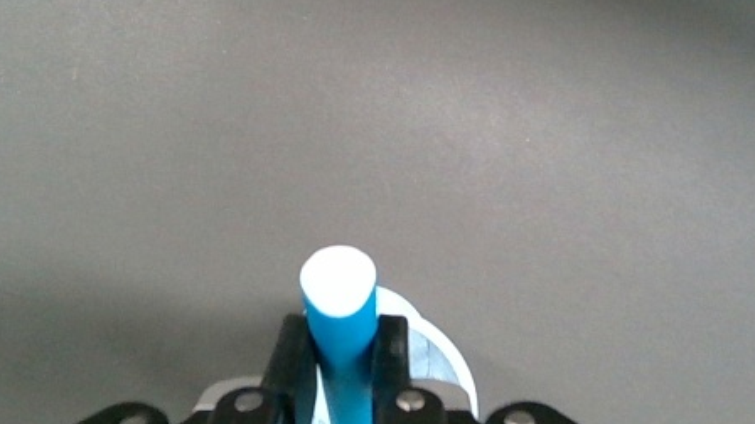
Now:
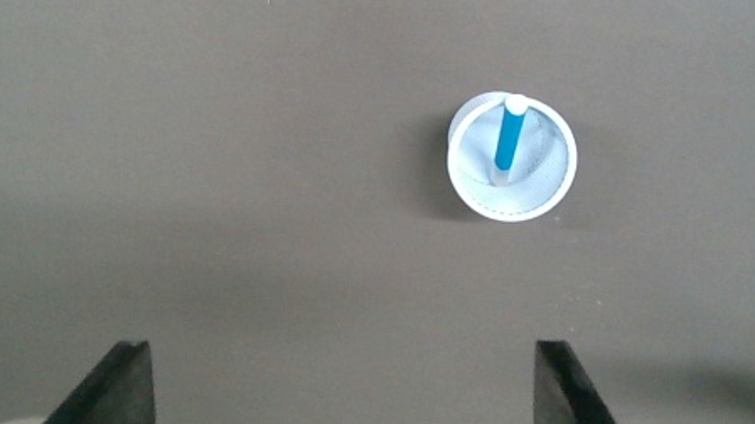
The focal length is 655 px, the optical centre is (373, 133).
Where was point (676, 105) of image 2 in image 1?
[623, 362]
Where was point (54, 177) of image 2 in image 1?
out of view
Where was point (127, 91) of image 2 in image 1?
out of view
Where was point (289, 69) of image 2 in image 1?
[76, 181]
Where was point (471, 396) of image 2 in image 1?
out of view
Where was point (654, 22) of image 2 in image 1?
[611, 238]
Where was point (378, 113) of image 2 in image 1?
[193, 279]
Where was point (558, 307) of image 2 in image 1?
out of view
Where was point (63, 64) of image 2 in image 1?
out of view
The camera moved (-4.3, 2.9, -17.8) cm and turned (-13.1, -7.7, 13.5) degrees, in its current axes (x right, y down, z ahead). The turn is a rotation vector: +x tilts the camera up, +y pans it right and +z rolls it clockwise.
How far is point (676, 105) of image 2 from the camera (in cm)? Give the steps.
Same point in image 1: (623, 362)
Lens distortion: small
Without the rotation = (623, 362) rotated by (13.1, 7.7, -13.5) degrees = (747, 139)
Parallax in x = 747 − 676 = 71 px
Pixels from centre = 747 − 373 = 374 px
Depth = (focal length × move right − pixels from centre × move ahead) / parallax = (655 × (-4.3) − 374 × (-17.8)) / 71 = (-2816.5 − (-6657.2)) / 71 = 3840.7 / 71 = 54.1 cm
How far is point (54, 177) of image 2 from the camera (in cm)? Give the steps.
Same point in image 1: out of view, so can't triangulate
Depth ≈ 58.3 cm
